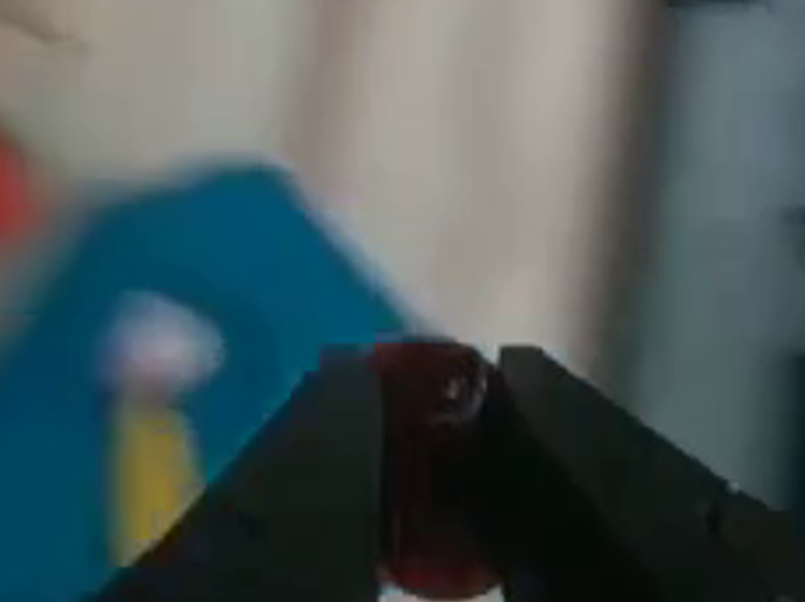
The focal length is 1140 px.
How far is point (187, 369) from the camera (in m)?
0.35
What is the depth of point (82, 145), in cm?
34.8
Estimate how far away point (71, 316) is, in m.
0.33
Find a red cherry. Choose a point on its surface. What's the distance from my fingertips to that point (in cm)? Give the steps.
Where the fingertips would meet: pixel (432, 390), depth ≈ 10.9 cm
Red cherry: pixel (439, 379), depth ≈ 10.1 cm
Ahead = object depth - fingertip depth = 10.1 - 10.9 = -0.8 cm
Right of the fingertips ≈ 0.0 cm
Down from the fingertips ≈ -0.2 cm
Straight-line distance = sqrt(ahead^2 + right^2 + down^2) = sqrt((-0.8)^2 + 0.0^2 + (-0.2)^2) = 0.8 cm
